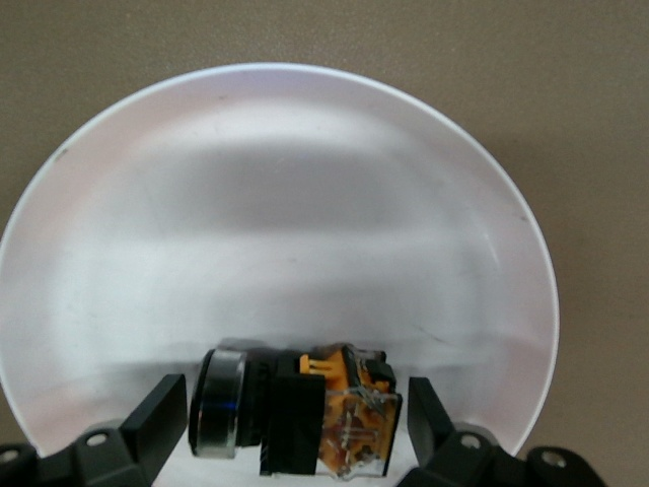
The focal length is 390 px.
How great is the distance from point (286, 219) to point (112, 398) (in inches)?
3.82

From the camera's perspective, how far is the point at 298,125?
0.403 feet

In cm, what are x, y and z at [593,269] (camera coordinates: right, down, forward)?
(9.9, 0.9, 14.4)

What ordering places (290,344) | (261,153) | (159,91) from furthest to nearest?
(290,344)
(261,153)
(159,91)

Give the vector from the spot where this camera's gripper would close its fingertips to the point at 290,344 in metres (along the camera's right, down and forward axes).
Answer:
(-0.003, -0.022, -0.015)

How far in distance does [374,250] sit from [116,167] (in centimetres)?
8.9

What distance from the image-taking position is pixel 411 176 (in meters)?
0.129

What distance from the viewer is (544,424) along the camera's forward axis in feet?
0.532

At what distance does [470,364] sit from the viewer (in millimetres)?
150

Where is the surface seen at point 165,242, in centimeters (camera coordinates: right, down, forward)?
(-5.6, -0.1, 13.6)

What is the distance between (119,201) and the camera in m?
0.129

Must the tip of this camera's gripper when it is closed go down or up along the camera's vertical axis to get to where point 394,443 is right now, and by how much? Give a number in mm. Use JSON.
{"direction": "down", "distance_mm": 21}

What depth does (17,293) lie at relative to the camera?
0.124 metres

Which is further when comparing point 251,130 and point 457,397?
point 457,397

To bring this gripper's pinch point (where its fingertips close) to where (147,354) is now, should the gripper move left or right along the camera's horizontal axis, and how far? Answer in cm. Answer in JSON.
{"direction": "left", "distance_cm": 5.7}

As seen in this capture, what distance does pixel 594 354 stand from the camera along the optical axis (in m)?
0.154

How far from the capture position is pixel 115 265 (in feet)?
0.449

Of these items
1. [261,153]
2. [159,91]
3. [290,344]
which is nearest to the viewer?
[159,91]

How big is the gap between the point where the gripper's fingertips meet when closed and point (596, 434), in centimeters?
12.6

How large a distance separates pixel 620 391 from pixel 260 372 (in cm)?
14.5

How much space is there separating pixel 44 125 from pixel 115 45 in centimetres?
3.5

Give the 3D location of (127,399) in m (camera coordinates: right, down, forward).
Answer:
(-0.077, 0.060, 0.151)

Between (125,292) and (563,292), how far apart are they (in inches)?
6.36

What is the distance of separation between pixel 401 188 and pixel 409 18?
52 mm

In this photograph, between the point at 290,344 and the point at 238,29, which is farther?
the point at 290,344

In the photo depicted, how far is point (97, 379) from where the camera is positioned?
146 mm

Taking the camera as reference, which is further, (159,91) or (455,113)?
(455,113)
